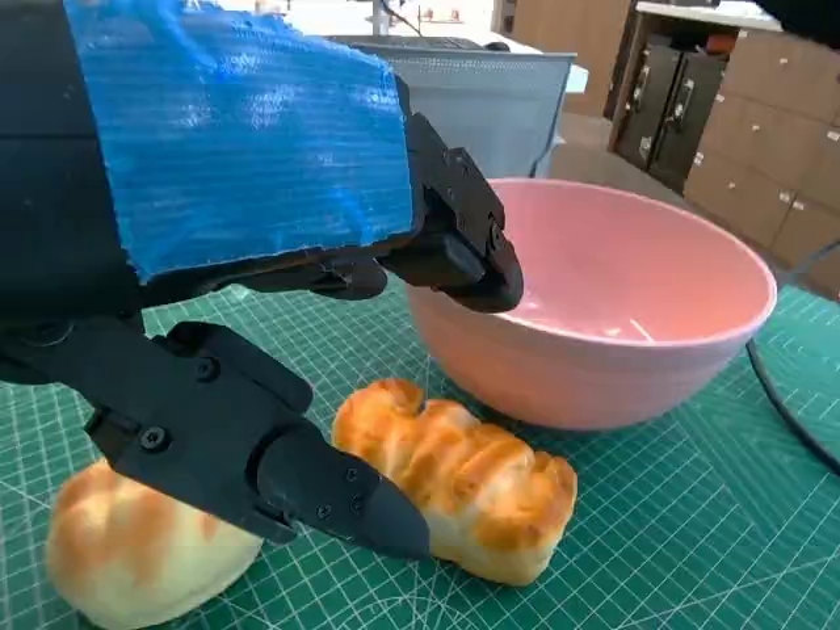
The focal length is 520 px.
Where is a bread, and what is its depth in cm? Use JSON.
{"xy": [494, 499], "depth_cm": 19.9}
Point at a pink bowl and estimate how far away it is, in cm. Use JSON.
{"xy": [646, 298], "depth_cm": 34.0}
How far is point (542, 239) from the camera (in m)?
0.364
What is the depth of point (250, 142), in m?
0.059
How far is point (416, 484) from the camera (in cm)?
21.0
